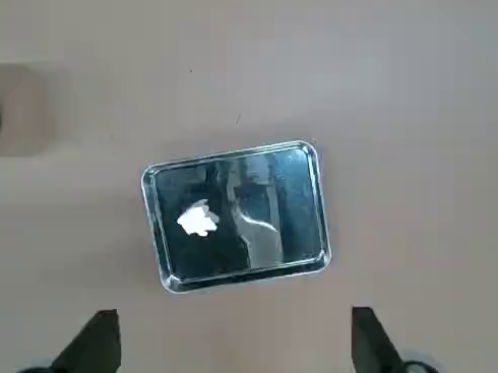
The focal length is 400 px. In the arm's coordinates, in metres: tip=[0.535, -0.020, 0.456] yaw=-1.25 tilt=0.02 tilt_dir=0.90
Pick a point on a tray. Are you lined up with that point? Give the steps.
Tray: pixel (237, 214)
Spot straight below the gripper: (259, 179)
Offset right in the picture ≈ -0.034 m
Offset up in the picture ≈ -0.055 m
Picture right, in the arm's axes = (cos(yaw), sin(yaw)) = (cos(-1.25), sin(-1.25)) = (0.315, -0.949)
Picture up, in the arm's axes = (-sin(yaw), cos(yaw)) = (0.949, 0.315)
Move = offset right × picture right + offset up × picture up = -0.034 × (0.315, -0.949) + (-0.055) × (0.949, 0.315) = (-0.063, 0.015) m
Goal = tip + move = (0.535, -0.020) + (-0.063, 0.015) = (0.472, -0.005) m
Distance to move = √((-0.063)² + 0.015²) = 0.065 m
Lined up (within 0.02 m)? 0.065 ≥ 0.02, so no
